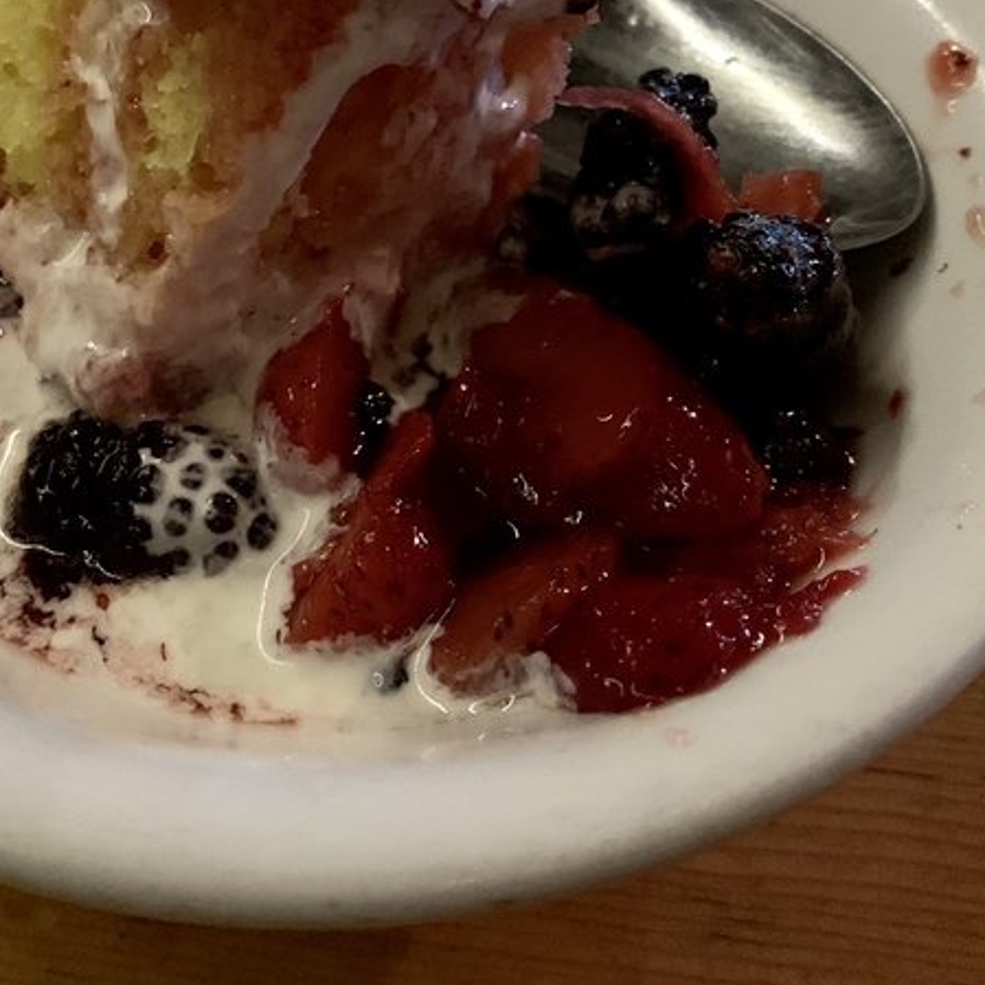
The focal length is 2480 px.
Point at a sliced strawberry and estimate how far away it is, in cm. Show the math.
Position in the image: (595, 428)
Endpoints: (461, 369), (764, 501)
Span in pixels = sqrt((764 - 461)**2 + (501 - 369)**2) = 331 px
Real span ~ 2.6 cm
Distance from the camera = focal length * real span / span in pixels = 2480 * 2.6 / 331 = 19.5 cm
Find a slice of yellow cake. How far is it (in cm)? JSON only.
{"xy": [220, 5], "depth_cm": 19.4}
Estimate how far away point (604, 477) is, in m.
0.196
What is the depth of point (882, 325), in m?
0.211
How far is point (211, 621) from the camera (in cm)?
19.7
